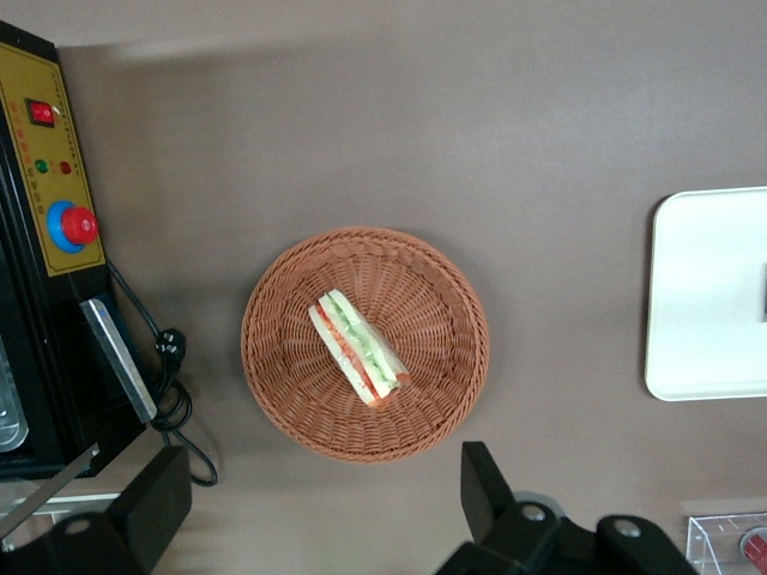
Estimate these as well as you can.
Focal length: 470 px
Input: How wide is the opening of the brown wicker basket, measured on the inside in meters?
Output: 0.276 metres
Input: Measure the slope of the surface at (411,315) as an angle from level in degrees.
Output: 1 deg
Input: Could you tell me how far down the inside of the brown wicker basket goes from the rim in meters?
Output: 0.046 metres
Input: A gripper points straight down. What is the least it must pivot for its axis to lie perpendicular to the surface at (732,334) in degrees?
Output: 1 deg
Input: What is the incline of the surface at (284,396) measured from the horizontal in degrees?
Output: 58 deg
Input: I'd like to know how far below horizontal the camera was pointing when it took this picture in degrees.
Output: 78 deg
